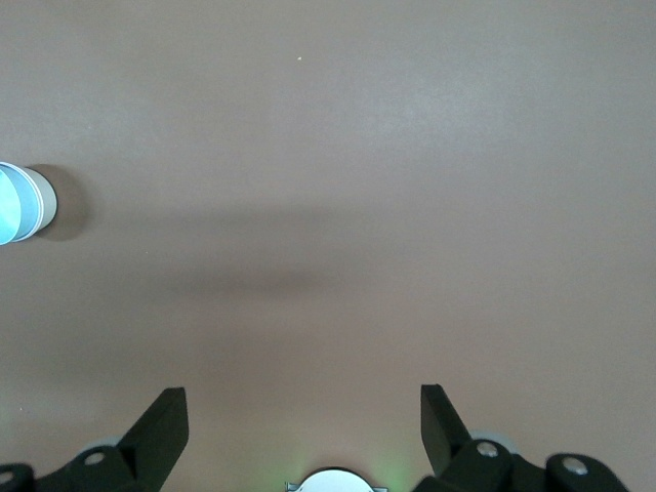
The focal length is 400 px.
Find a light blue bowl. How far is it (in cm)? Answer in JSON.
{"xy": [18, 199], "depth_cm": 54.6}
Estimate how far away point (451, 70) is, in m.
0.549
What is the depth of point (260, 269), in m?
0.633
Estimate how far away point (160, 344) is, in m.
0.677
